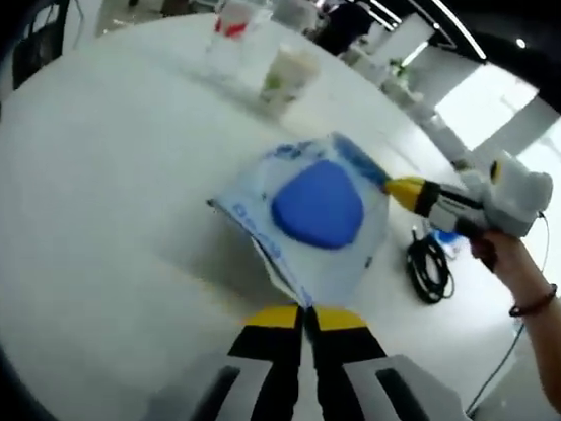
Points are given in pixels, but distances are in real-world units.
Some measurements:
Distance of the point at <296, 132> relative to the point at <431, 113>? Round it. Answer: 2.79 m or so.
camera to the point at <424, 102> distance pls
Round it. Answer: It's about 1.95 m away.
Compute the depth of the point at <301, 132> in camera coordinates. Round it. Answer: Around 0.26 m.
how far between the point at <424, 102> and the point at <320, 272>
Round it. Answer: Close to 2.82 m.
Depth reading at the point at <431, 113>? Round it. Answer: Estimated at 2.01 m.
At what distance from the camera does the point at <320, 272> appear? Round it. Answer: Close to 0.16 m.
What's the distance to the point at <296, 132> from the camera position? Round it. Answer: Roughly 0.26 m from the viewpoint.
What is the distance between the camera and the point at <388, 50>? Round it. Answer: 3.59 m.
